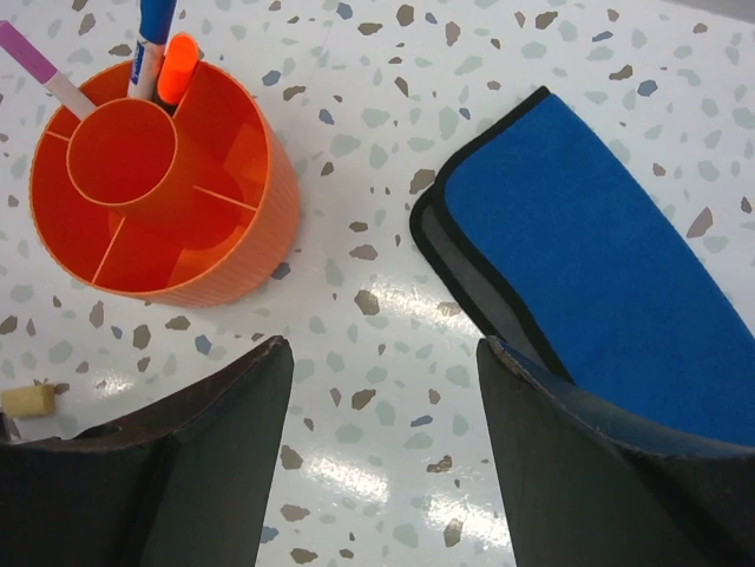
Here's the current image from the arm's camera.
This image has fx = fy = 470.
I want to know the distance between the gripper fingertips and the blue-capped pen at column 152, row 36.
232 millimeters.
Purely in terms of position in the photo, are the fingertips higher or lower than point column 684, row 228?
Lower.
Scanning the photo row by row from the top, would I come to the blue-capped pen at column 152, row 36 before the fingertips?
Yes.
